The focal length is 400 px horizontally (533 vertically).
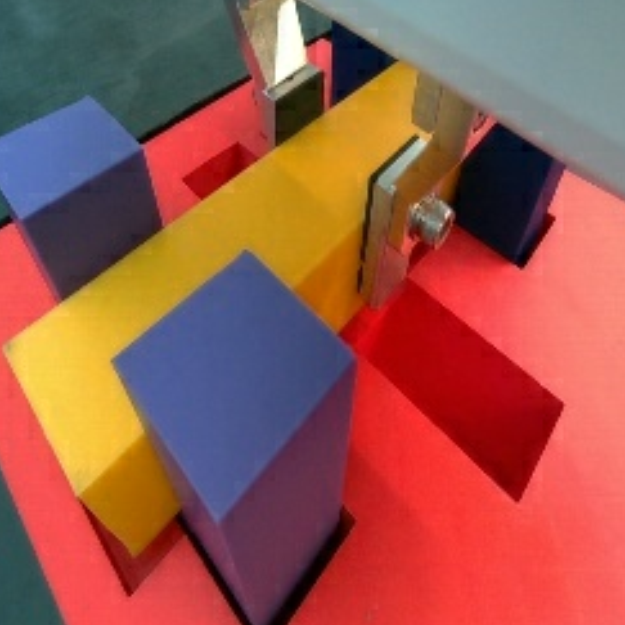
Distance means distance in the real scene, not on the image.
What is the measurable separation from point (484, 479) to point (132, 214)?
112mm

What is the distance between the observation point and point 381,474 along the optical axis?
0.116 meters

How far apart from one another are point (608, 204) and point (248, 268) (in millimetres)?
178

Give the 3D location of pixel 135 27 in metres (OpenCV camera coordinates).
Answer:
(-0.128, -0.155, 0.289)

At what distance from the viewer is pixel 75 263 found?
101 mm

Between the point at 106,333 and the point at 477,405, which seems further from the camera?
the point at 477,405

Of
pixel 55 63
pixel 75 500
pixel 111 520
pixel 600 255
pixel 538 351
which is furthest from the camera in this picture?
pixel 55 63

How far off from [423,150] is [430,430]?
62mm

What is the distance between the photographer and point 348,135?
137 millimetres

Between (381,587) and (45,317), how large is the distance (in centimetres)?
9.5

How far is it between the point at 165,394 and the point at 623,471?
0.128m

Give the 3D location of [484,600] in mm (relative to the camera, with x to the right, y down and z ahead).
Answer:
(43, 54, 99)

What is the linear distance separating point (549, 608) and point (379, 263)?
0.079 metres

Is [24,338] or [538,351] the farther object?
[538,351]

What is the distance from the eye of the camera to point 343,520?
0.117 metres

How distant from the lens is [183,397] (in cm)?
6.2

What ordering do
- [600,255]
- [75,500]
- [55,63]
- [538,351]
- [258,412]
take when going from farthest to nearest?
[55,63], [600,255], [538,351], [75,500], [258,412]

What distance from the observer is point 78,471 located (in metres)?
0.074

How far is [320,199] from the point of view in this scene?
0.389 feet

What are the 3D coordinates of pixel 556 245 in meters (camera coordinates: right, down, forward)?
(0.100, -0.021, 0.165)

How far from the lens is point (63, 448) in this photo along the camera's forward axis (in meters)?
0.076

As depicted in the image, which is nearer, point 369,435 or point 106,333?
point 106,333

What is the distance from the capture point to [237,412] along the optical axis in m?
0.061
